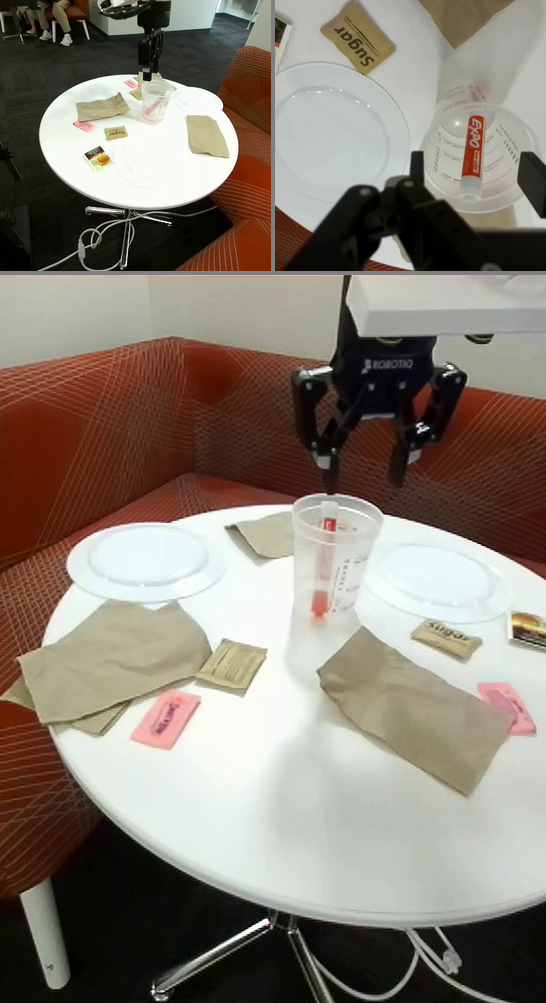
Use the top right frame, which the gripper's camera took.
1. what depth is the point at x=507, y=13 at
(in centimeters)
25.6 cm
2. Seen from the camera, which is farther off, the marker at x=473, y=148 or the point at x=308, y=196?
the point at x=308, y=196
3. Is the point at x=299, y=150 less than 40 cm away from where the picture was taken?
yes
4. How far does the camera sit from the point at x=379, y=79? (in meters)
0.296 m
